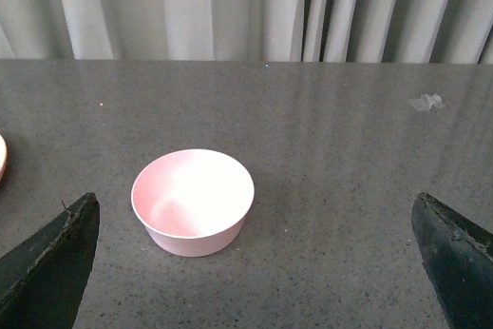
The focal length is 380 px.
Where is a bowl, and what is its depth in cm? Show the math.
Location: (193, 204)
Opposite edges: (165, 249), (214, 151)
Span in the image = sqrt((214 - 165)^2 + (249 - 151)^2) = 110 px
Physical span: about 11.7 cm
Distance = focal length * physical span / span in the image = 380 * 11.7 / 110 = 40.4 cm
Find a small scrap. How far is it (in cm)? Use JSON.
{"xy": [426, 101], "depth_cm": 59.8}
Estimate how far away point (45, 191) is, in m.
0.43
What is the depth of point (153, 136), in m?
0.52
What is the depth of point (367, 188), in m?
0.43
